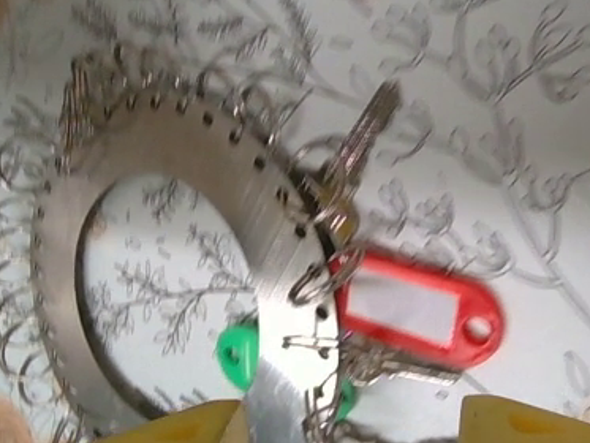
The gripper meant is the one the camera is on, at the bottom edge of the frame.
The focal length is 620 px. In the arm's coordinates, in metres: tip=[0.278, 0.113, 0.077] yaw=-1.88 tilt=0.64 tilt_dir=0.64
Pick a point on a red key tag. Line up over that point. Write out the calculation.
Red key tag: at (438, 315)
Spot straight below the gripper: (490, 316)
Gap right in the picture ≈ -0.013 m
Gap up in the picture ≈ -0.002 m
Picture right, in the arm's axes = (cos(yaw), sin(yaw)) = (cos(-1.88), sin(-1.88)) = (-0.304, -0.953)
Picture up, in the arm's axes = (-sin(yaw), cos(yaw)) = (0.953, -0.304)
Move = gap right * picture right + gap up * picture up = -0.013 * (-0.304, -0.953) + (-0.002) * (0.953, -0.304) = (0.002, 0.013) m
Goal = tip + move = (0.278, 0.113) + (0.002, 0.013) = (0.280, 0.126) m
Length of the move = sqrt(0.002^2 + 0.013^2) = 0.013 m
Lined up before moving (within 0.02 m)? 0.013 < 0.02, so yes
